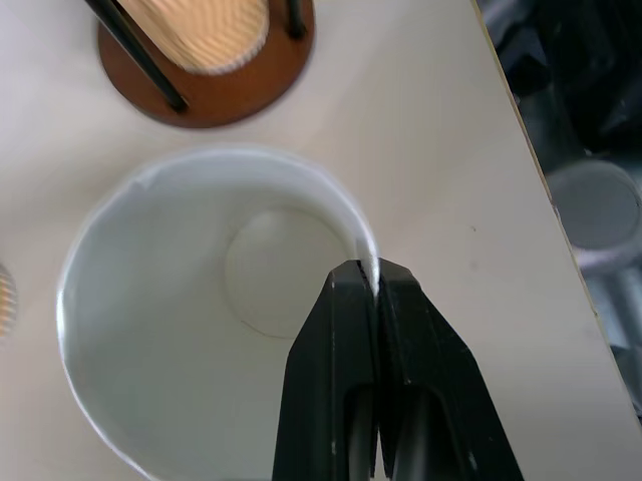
Seen from the camera, the spot at (314, 148) lies at a depth of 19 cm.
Seen from the camera, the spot at (402, 336) lies at a depth of 7 cm.
Seen from the camera, the spot at (397, 334) lies at a depth of 7 cm.
Seen from the camera, the spot at (240, 272) lies at a depth of 15 cm.
Seen from the camera, the spot at (444, 356) lies at a depth of 6 cm.
